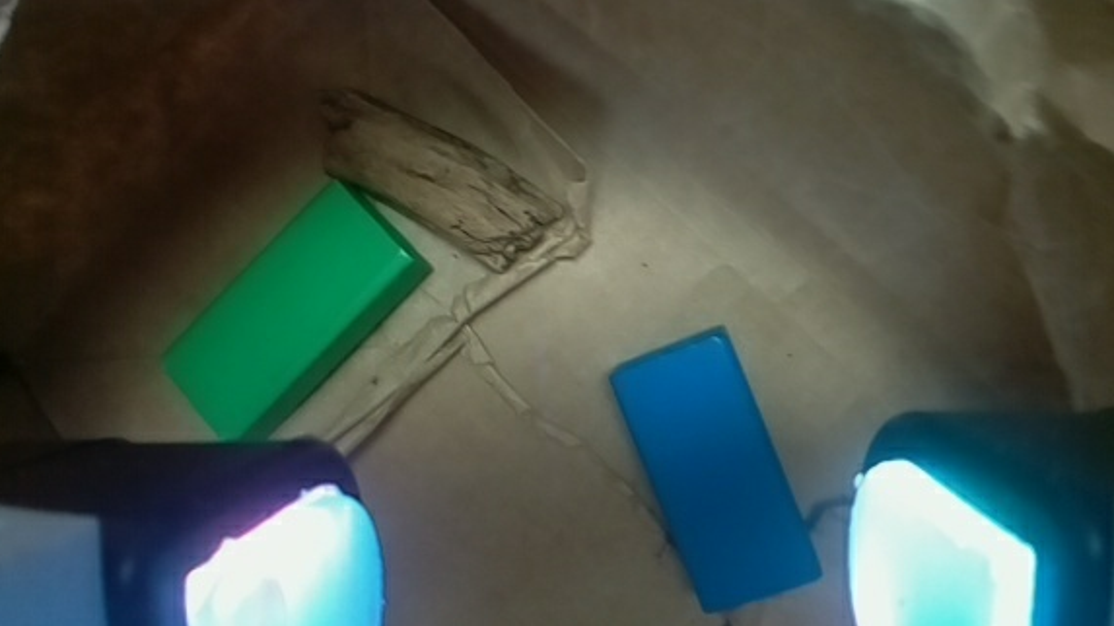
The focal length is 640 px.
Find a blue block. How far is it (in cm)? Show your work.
Position in the image: (739, 535)
Opposite edges: (667, 348), (763, 597)
Apparent size = sqrt((763 - 667)^2 + (597 - 348)^2) = 267 px
Physical size ≈ 6.3 cm
Depth = focal length * physical size / apparent size = 640 * 6.3 / 267 = 15.1 cm
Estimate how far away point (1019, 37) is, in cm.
7.4
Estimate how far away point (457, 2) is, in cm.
16.4
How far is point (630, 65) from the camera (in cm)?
15.9
